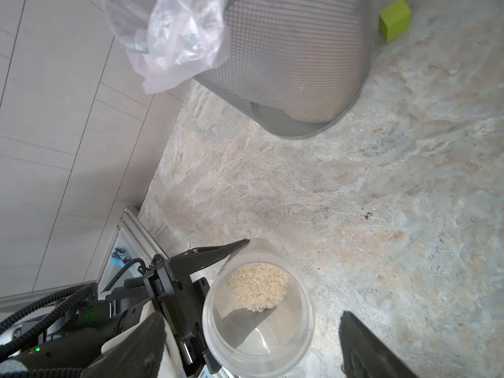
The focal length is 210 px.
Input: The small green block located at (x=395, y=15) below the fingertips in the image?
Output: no
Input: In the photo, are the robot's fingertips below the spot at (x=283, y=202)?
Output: yes
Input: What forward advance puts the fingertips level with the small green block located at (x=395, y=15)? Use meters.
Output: approx. 0.320 meters
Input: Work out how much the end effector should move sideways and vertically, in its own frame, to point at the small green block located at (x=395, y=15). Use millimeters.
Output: right: 207 millimeters, then up: 172 millimeters
